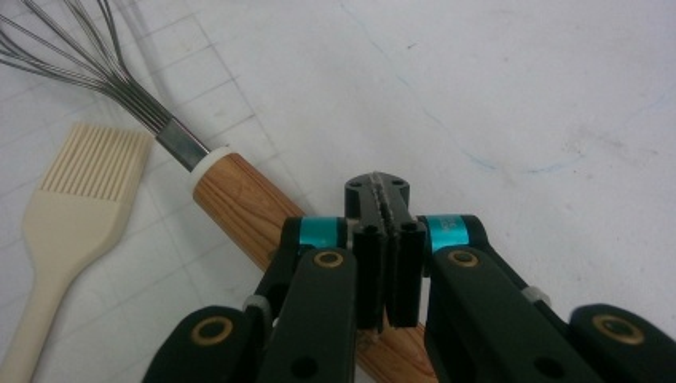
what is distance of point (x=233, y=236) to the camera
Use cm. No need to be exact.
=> That's 12 centimeters.
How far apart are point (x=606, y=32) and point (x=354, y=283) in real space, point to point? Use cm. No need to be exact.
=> Somewhere around 16 centimeters.
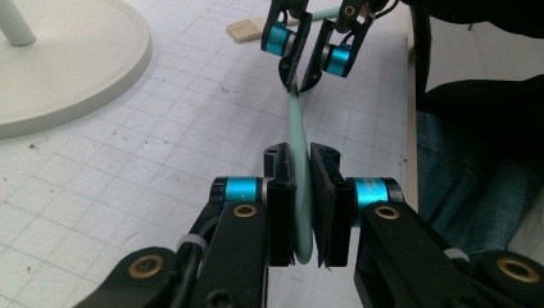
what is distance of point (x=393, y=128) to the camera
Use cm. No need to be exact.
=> That's 24 centimeters.
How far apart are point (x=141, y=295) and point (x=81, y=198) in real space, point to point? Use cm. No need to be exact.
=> Somewhere around 16 centimeters.
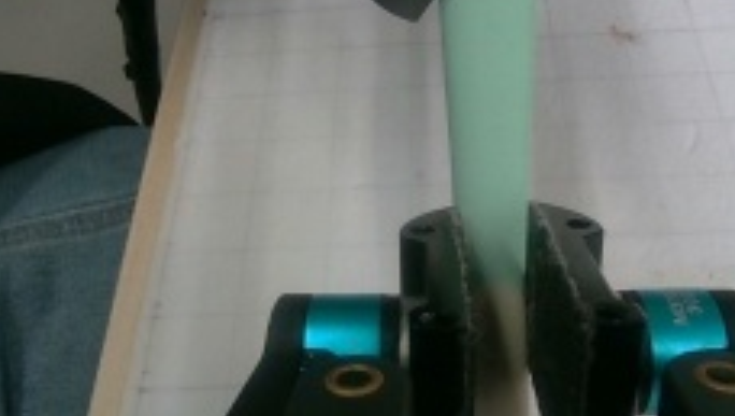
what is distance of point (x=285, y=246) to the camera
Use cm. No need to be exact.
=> That's 20 centimeters.
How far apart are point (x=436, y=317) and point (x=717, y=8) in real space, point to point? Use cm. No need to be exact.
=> Somewhere around 21 centimeters.
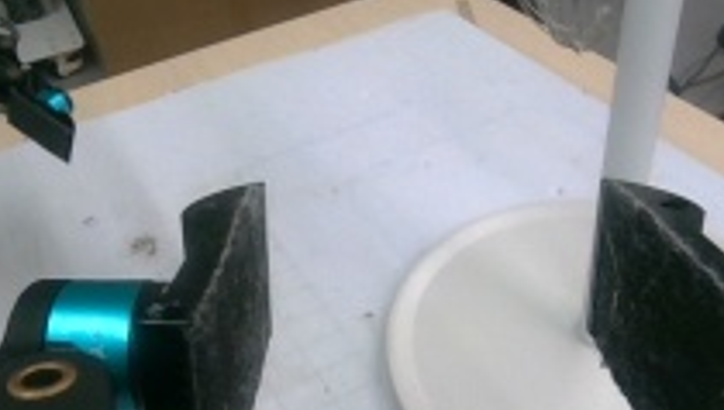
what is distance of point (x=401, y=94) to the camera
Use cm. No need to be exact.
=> That's 58 centimeters.
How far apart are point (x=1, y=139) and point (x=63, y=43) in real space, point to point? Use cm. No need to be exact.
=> Somewhere around 152 centimeters.
